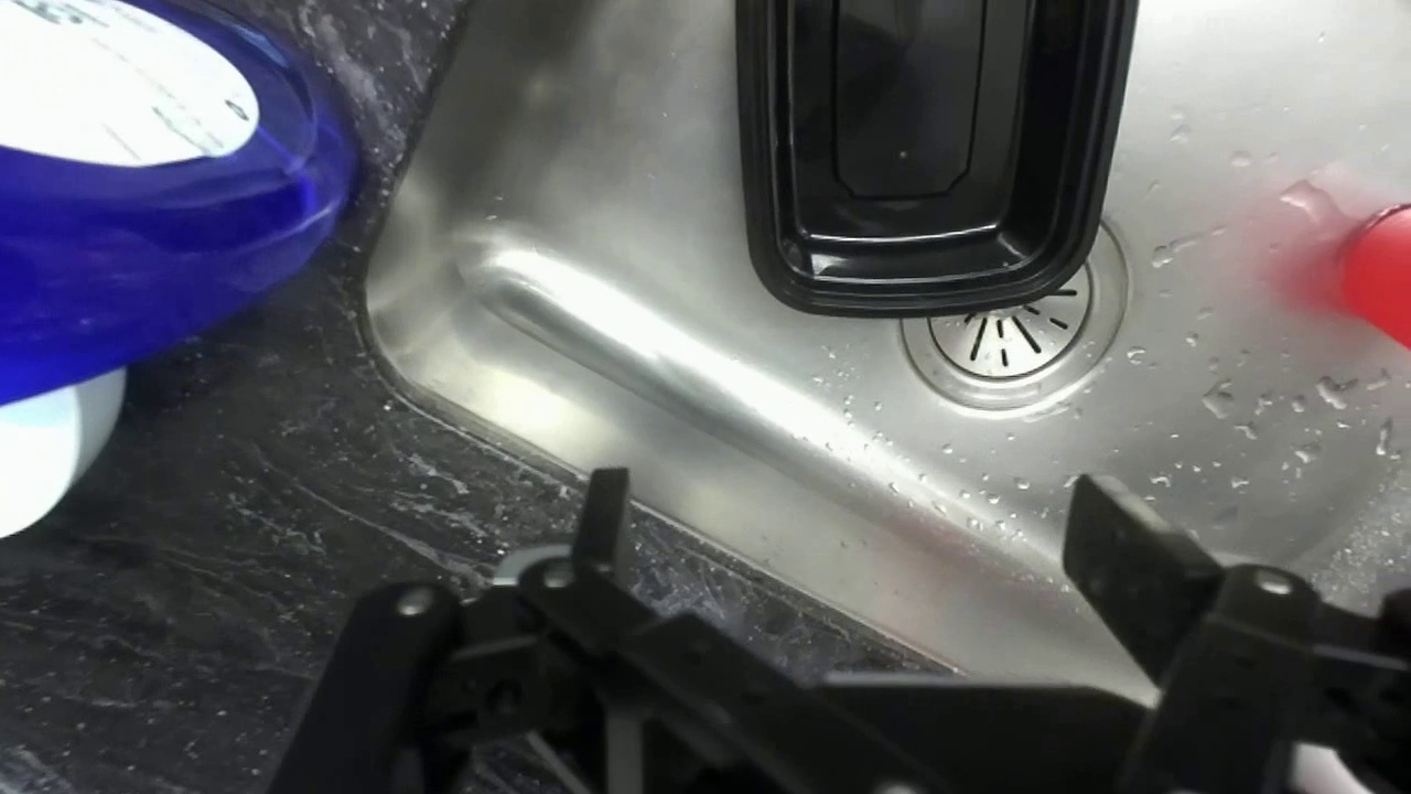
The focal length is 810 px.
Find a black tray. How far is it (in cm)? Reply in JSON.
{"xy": [933, 106], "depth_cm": 37.2}
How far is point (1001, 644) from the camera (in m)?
0.417
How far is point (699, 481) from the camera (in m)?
0.358
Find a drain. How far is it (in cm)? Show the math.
Position in the image: (1011, 356)
Endpoints: (930, 383), (1126, 291)
Size in the image = √((1126 − 930)² + (383 − 291)²) = 217 px
Actual size ≈ 10.6 cm
Distance = focal length × actual size ÷ size in the image = 810 × 10.6 ÷ 217 = 39.6 cm
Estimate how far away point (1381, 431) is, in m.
0.429
